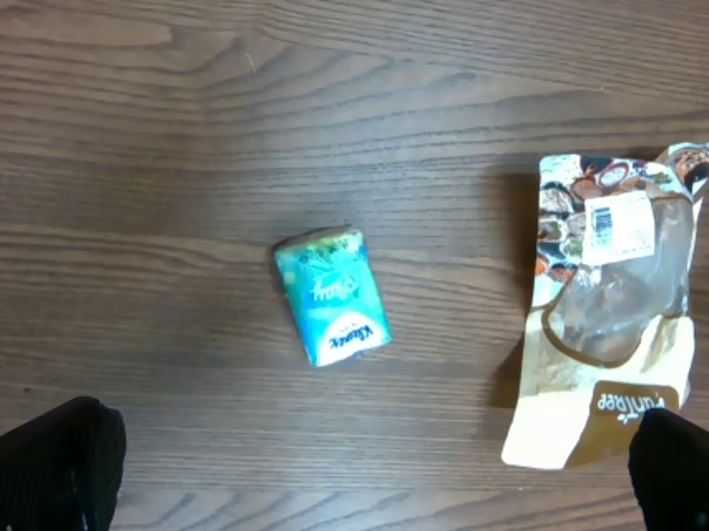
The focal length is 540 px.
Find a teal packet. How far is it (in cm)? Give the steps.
Position in the image: (324, 266)
Opposite edges: (314, 233), (352, 354)
Size in the image = √((352 - 314)² + (354 - 233)²) = 127 px
Physical size ≈ 7.6 cm
Depth = focal length · physical size / size in the image = 540 · 7.6 / 127 = 32.3 cm
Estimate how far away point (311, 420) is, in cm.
34.9
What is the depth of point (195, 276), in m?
0.327
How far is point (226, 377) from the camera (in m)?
0.336
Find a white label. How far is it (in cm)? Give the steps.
Position in the image: (620, 231)
Opposite edges: (587, 233), (652, 222)
Size in the image = √((652 - 587)² + (233 - 222)²) = 66 px
Physical size ≈ 4.0 cm
Depth = focal length · physical size / size in the image = 540 · 4.0 / 66 = 32.7 cm
